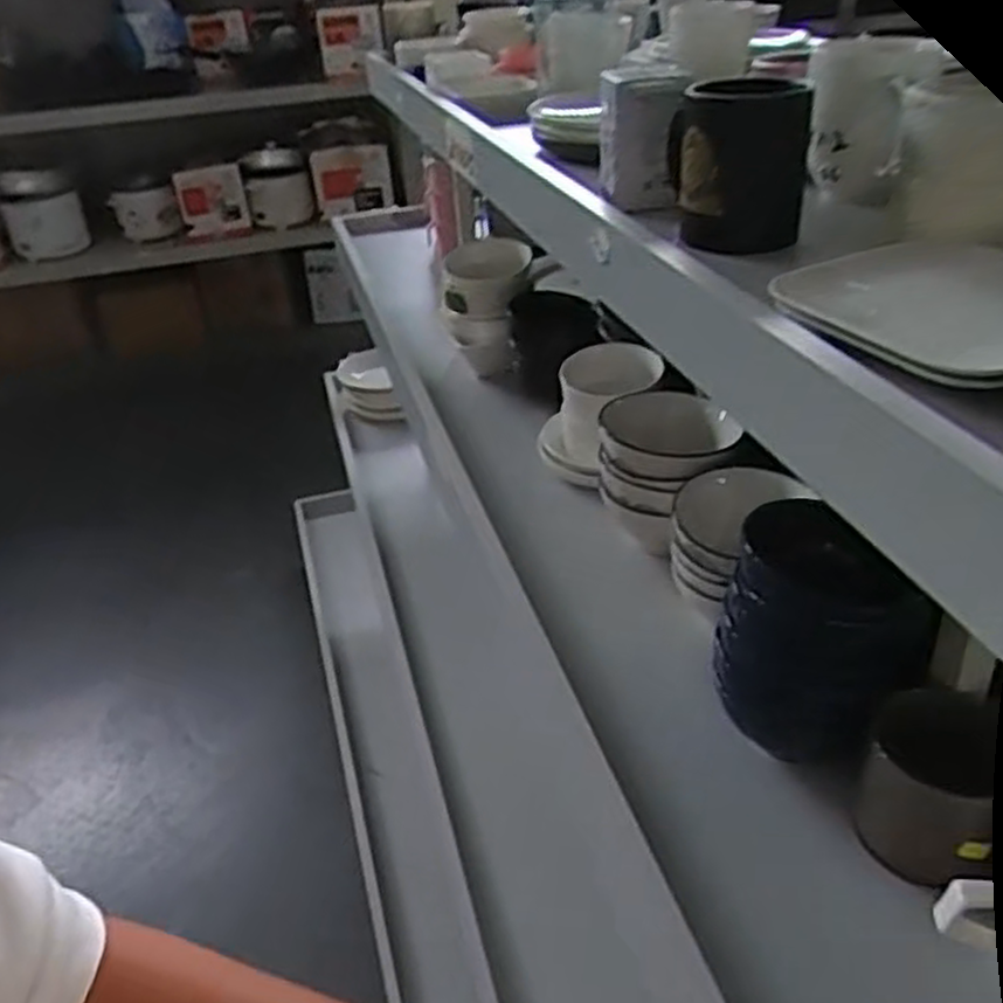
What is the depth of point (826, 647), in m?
0.535
